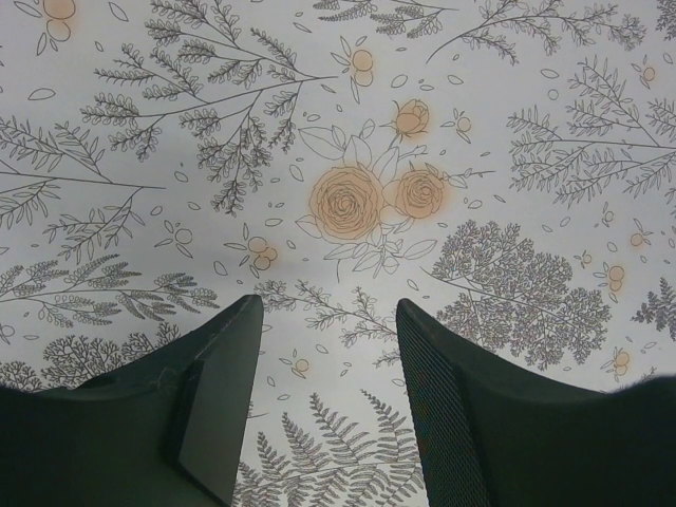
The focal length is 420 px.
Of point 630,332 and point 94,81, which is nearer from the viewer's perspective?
point 94,81

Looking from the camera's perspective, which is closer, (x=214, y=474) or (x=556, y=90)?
(x=214, y=474)

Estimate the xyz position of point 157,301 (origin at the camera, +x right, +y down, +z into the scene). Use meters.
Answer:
(-0.088, 0.023, 0.211)

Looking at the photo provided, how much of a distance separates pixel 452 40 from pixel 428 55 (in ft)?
0.050

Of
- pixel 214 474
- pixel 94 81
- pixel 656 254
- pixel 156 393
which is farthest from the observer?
pixel 656 254

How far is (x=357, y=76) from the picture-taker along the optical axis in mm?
207

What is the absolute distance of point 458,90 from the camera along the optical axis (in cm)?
21.8

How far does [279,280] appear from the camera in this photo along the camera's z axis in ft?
0.721

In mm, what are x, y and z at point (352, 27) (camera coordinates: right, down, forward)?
(11, -113, 203)

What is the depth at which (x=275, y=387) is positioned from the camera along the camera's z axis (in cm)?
23.1

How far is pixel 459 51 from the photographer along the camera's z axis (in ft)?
0.702

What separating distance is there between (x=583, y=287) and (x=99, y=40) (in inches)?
11.58

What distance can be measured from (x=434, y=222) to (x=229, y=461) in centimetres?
16.5

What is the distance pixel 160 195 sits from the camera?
20.2 centimetres

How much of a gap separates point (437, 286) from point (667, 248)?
156mm

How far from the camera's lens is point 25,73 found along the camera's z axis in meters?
0.183

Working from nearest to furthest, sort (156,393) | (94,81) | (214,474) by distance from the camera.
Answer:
(156,393) < (214,474) < (94,81)

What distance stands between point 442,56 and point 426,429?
0.187 meters

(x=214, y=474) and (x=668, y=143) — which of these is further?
(x=668, y=143)

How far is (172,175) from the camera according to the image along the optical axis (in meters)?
0.201

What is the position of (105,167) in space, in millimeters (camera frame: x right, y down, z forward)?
(-107, -43, 195)

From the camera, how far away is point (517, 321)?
0.250 m

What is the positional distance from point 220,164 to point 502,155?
0.499 ft
